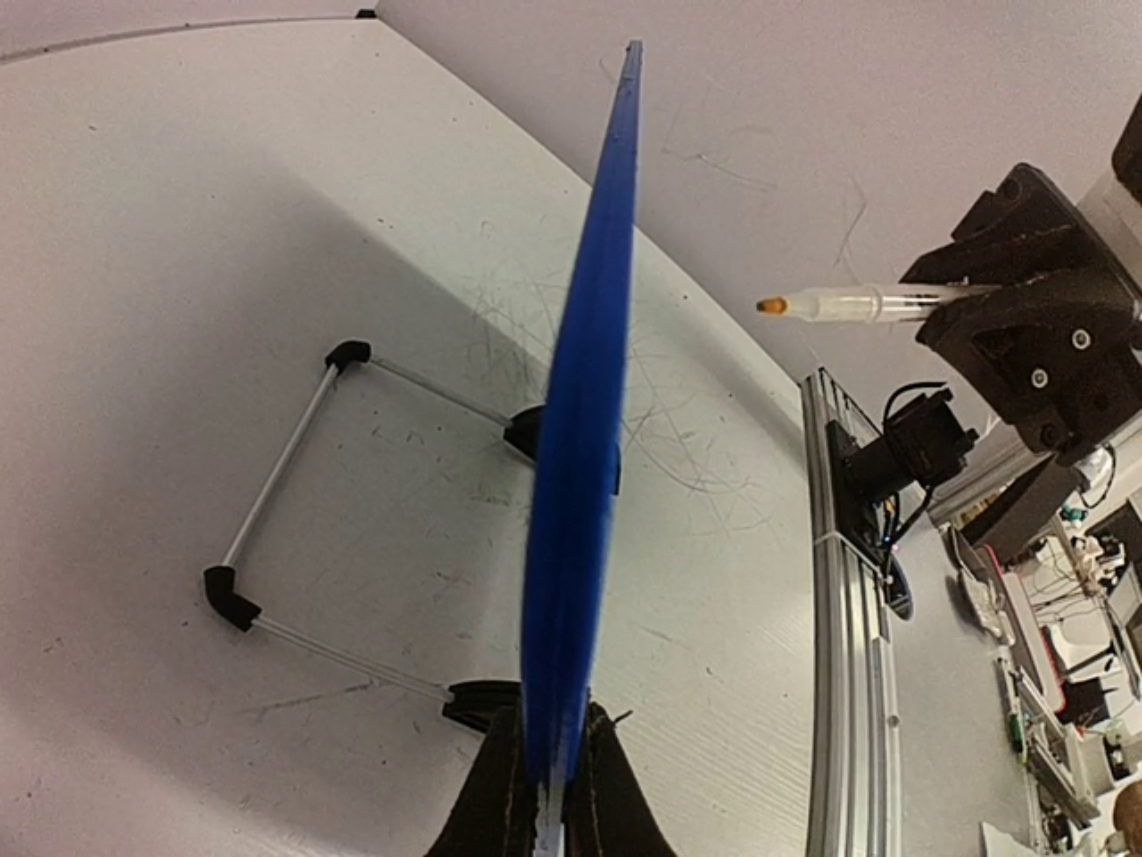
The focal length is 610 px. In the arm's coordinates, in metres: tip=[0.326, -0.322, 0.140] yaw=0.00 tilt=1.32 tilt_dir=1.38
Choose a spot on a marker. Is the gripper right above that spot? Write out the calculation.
Marker: pixel (905, 302)
Going straight down, the gripper lands at: (324, 802)
Gap right in the picture ≈ 0.055 m
Gap up in the picture ≈ 0.088 m
Picture right, in the arm's axes = (cos(yaw), sin(yaw)) = (cos(0.00), sin(0.00)) = (1.000, 0.000)
Picture up, in the arm's axes = (-sin(yaw), cos(yaw)) = (0.000, 1.000)
Move = gap right × picture right + gap up × picture up = 0.055 × (1.000, 0.000) + 0.088 × (0.000, 1.000) = (0.055, 0.088) m
Target = tip + move = (0.326, -0.322) + (0.055, 0.088) = (0.381, -0.234) m
Distance to move = √(0.055² + 0.088²) = 0.104 m
Lined up (within 0.02 m)? 0.104 ≥ 0.02, so no
